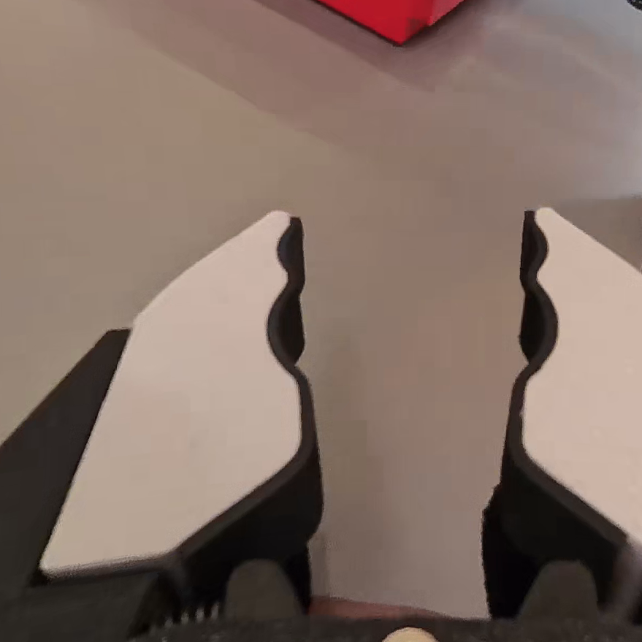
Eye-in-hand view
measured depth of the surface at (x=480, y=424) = 0.237 m
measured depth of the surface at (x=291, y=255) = 0.115 m
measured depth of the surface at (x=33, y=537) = 0.072 m
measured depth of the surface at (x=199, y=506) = 0.072 m
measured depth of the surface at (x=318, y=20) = 0.377 m
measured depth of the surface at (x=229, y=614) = 0.062 m
